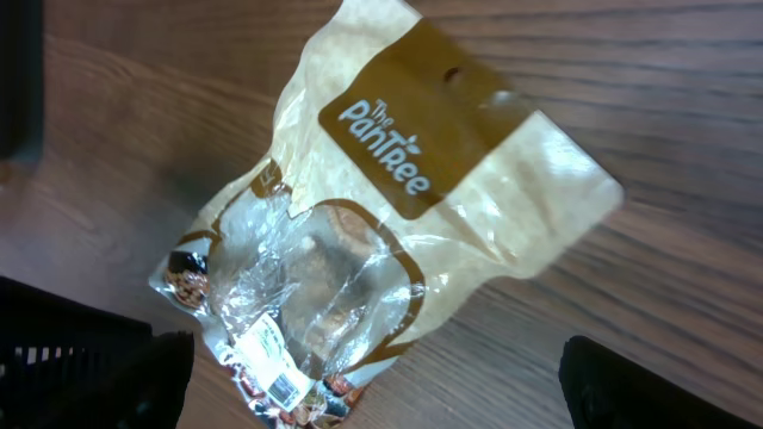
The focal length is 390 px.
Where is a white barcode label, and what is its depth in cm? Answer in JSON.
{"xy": [287, 385], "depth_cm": 20.6}
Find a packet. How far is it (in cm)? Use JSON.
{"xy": [420, 192], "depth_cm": 15.8}
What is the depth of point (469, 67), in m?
0.162
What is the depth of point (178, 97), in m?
0.279
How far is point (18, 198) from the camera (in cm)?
48.6
